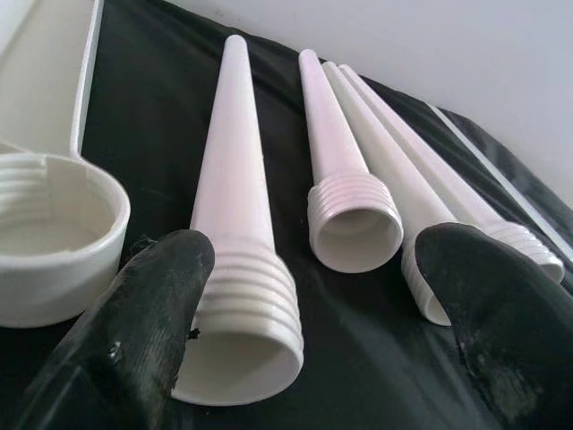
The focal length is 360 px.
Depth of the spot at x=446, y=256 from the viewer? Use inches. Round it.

Around 3 inches.

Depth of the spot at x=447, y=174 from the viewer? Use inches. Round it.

Around 10 inches.

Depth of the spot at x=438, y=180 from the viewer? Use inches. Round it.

Around 10 inches.

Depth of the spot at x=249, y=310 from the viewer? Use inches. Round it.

Around 4 inches.

